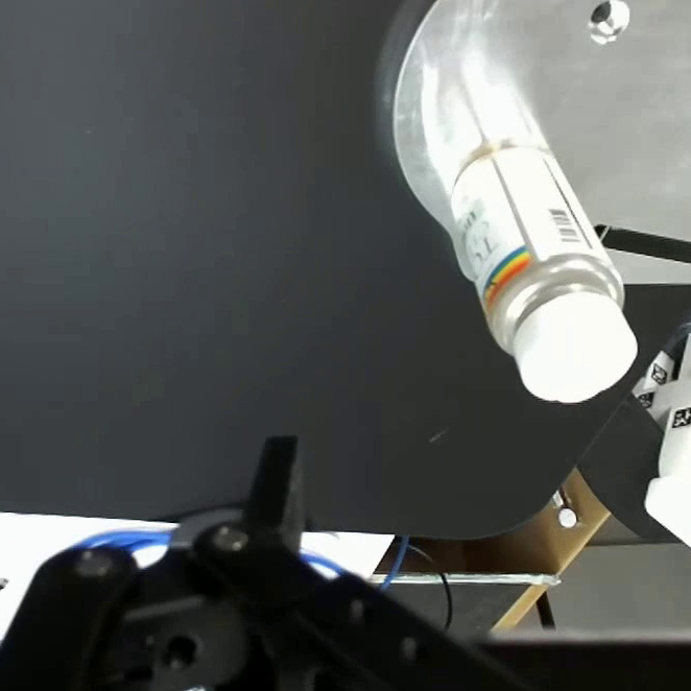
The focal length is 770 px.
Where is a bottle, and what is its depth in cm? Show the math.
Location: (534, 262)
Endpoints: (481, 303), (598, 239)
Apparent span = √((598 - 481)² + (303 - 239)²) = 133 px
True span ≈ 4.8 cm
Depth = focal length × true span / apparent span = 770 × 4.8 / 133 = 27.8 cm
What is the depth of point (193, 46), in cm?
29.9
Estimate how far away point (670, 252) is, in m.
0.376
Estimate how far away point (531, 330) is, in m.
0.263
